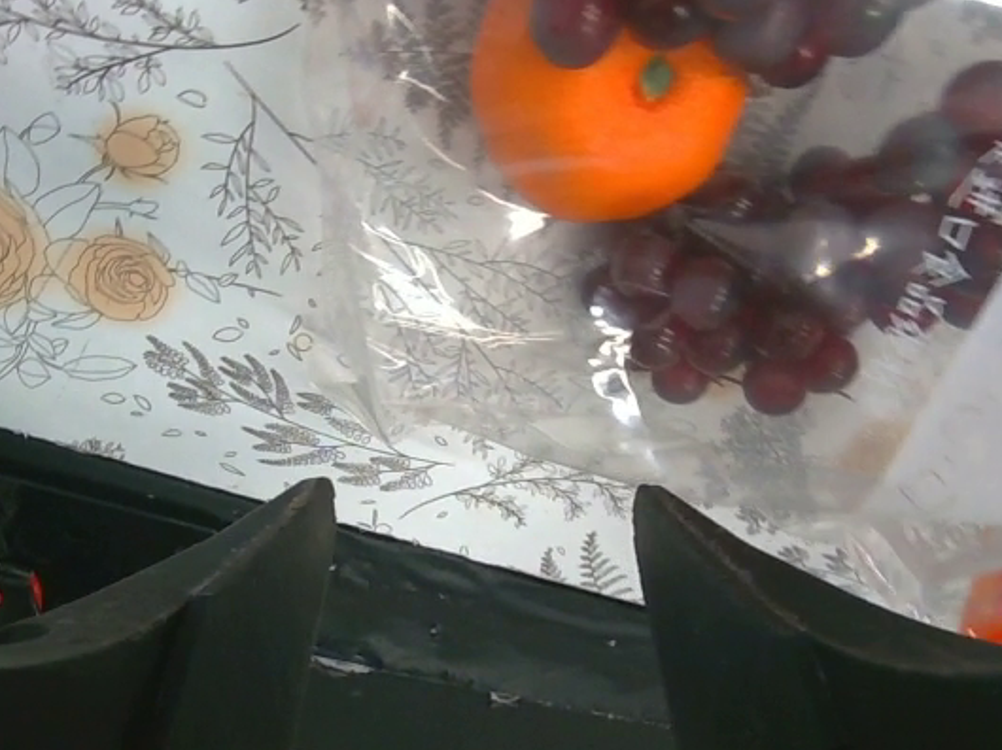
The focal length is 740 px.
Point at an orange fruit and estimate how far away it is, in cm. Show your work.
Pixel: (605, 140)
Edge pixels: (471, 78), (719, 159)
Span in pixels = sqrt((719 - 471)**2 + (159 - 78)**2) = 261 px
True span ~ 6.9 cm
Distance from the camera = focal length * true span / span in pixels = 740 * 6.9 / 261 = 19.6 cm
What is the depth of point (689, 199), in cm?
21.0
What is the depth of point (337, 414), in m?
0.261
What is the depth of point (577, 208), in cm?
20.7
